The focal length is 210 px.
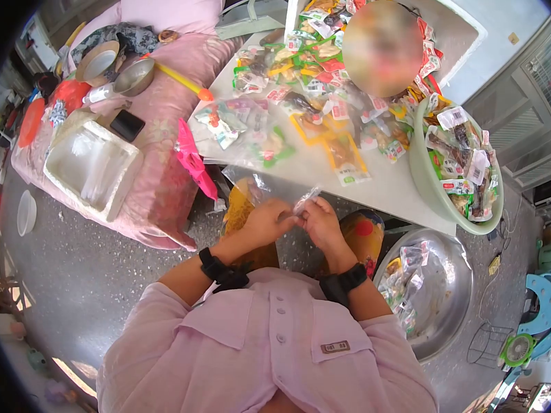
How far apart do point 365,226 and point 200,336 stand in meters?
0.412

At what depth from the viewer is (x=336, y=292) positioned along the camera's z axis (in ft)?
1.074

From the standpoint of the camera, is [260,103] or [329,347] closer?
[329,347]

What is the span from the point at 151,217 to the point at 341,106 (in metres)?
0.575

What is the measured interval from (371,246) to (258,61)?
57.5cm

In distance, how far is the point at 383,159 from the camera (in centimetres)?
46.0

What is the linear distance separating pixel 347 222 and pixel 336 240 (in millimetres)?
154

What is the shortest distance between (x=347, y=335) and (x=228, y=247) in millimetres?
238

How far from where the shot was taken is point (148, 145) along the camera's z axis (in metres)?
0.504

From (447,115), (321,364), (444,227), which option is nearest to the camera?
(321,364)

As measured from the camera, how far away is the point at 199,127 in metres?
0.474

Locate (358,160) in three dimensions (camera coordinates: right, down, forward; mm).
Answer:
(194, -110, 460)

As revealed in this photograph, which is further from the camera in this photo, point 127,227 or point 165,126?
point 165,126

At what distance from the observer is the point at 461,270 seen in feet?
2.383

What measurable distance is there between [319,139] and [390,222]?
39.1 centimetres

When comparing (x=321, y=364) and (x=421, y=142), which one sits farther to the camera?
(x=421, y=142)

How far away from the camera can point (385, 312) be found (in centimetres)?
33.5

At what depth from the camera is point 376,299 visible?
337mm

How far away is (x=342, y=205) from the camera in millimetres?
917

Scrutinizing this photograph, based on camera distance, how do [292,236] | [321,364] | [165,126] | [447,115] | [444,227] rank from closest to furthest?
[321,364] < [447,115] < [444,227] < [165,126] < [292,236]

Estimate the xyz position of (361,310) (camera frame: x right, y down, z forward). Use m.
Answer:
(0.154, 0.191, 0.326)

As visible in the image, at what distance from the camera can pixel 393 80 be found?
0.494 meters

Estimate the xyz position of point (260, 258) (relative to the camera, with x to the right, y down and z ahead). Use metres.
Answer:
(-0.034, 0.114, 0.459)
